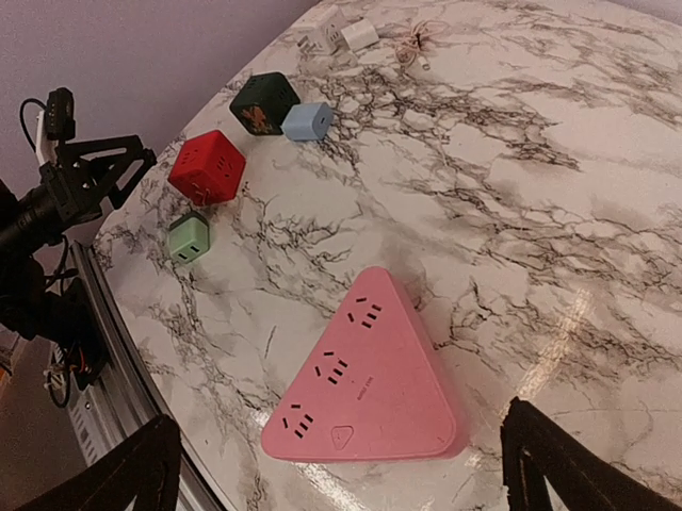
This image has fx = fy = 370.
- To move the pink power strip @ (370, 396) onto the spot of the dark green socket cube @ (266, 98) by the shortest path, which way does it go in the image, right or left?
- left
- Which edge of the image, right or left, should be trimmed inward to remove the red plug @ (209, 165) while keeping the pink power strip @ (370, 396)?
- left
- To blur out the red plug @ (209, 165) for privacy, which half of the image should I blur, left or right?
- left
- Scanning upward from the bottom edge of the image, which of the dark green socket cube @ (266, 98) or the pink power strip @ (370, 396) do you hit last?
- the dark green socket cube
